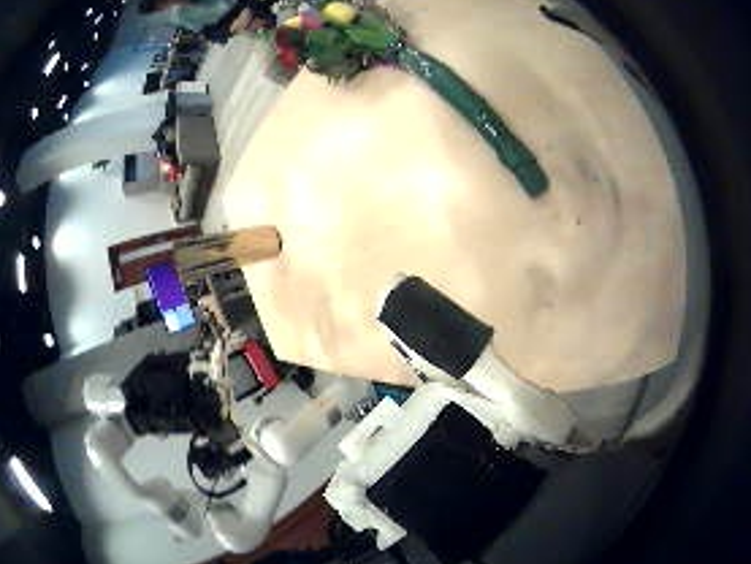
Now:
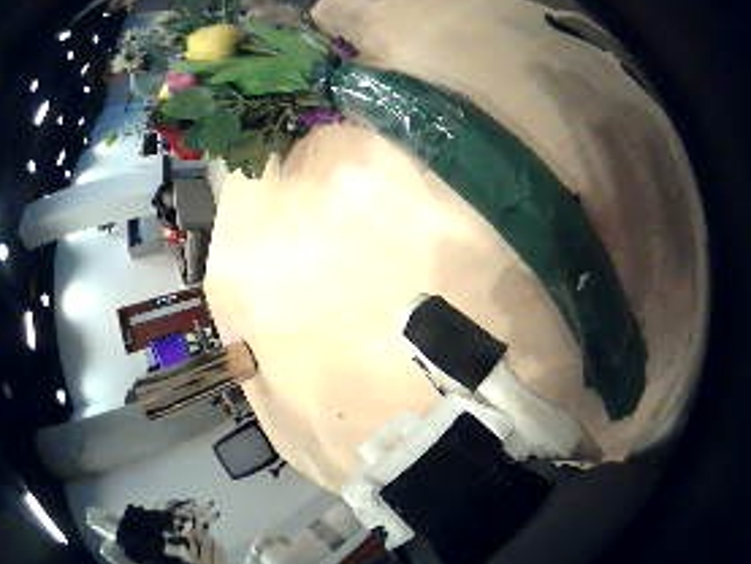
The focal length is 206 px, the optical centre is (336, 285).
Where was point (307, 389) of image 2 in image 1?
[337, 237]
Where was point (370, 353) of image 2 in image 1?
[395, 184]
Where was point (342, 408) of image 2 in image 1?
[367, 239]
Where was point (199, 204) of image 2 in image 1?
[200, 141]
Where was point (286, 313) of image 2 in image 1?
[331, 177]
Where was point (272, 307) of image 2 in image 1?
[317, 177]
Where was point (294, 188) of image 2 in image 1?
[355, 96]
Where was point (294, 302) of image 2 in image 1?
[341, 166]
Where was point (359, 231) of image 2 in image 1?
[396, 117]
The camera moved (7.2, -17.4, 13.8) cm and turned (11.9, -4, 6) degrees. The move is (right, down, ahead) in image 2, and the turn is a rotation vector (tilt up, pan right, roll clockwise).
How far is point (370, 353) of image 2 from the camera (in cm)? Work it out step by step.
Same point in image 1: (395, 184)
Lens distortion: too large to triangulate
Depth ≈ 19.1 cm
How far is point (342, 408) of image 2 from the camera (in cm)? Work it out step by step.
Same point in image 1: (367, 239)
Lens distortion: too large to triangulate
Depth ≈ 24.5 cm
